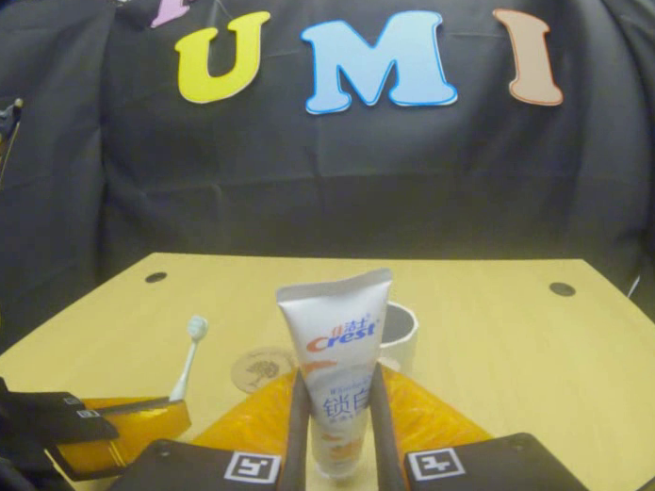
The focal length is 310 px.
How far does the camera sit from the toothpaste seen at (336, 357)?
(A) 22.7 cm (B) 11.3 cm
B
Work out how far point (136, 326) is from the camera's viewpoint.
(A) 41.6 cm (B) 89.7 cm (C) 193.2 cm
A
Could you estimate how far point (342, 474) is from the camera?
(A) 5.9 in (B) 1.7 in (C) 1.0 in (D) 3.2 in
A
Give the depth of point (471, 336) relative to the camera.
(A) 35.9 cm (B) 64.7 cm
A
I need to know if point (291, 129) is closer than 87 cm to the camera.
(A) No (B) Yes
B
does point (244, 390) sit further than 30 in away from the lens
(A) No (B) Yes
A
